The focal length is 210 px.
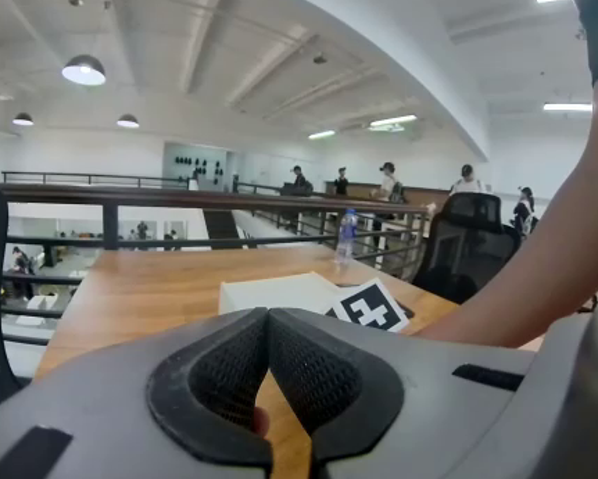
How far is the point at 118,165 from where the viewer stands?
387.7cm

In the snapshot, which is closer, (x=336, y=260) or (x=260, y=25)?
(x=336, y=260)

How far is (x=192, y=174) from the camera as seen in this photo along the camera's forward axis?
4935 millimetres

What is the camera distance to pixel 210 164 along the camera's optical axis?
16.724 ft

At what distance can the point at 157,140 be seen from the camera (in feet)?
13.87

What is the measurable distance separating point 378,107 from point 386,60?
147.97 inches

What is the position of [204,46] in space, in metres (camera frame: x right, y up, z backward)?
(-1.652, 3.590, -2.652)

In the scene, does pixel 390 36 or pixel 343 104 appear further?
pixel 343 104

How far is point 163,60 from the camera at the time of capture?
2.82 metres

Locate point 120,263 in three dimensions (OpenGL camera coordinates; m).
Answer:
(-0.548, -0.094, -0.516)

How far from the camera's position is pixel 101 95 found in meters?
2.96

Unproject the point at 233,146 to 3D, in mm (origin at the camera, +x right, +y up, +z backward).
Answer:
(-1778, 2585, -5255)

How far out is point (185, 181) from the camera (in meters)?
4.84

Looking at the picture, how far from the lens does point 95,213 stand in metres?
3.53

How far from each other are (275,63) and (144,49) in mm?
2678

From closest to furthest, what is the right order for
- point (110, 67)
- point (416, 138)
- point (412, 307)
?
point (412, 307) < point (110, 67) < point (416, 138)

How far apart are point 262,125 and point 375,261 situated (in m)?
4.93

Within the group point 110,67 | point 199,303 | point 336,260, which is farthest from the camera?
point 110,67

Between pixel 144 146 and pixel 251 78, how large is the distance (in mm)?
3225

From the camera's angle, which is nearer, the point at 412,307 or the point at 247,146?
the point at 412,307

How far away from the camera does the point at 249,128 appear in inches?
208.25

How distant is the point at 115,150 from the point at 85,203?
208.19 inches

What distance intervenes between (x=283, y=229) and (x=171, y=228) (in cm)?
301.0
